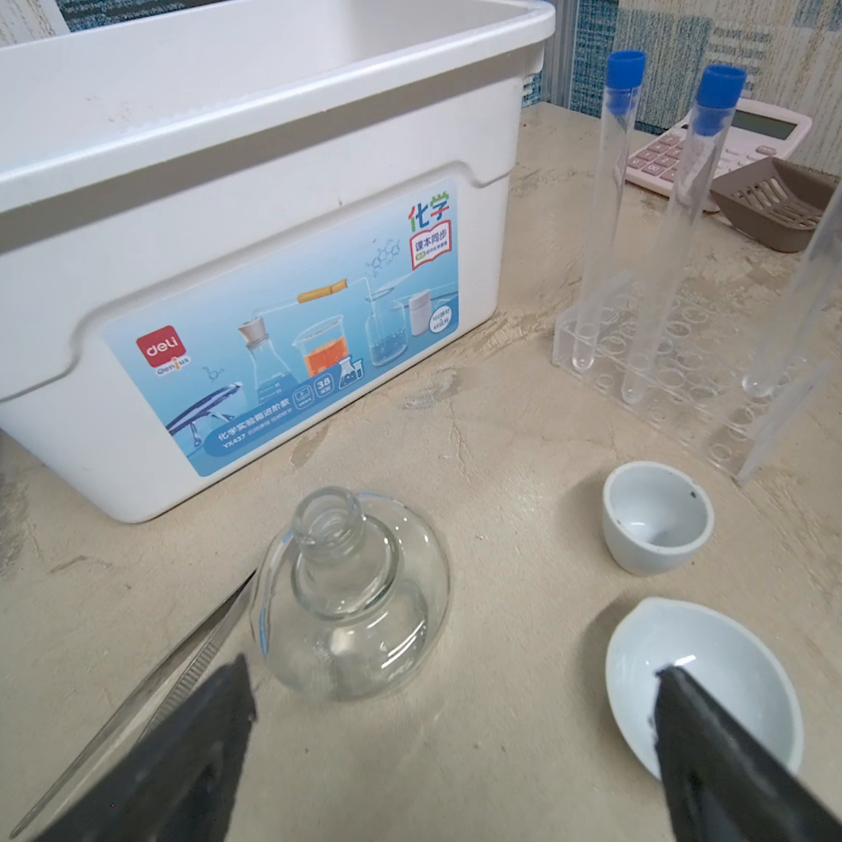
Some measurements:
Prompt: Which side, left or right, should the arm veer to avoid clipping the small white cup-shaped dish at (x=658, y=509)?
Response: left

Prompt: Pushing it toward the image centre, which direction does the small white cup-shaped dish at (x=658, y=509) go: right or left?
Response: left

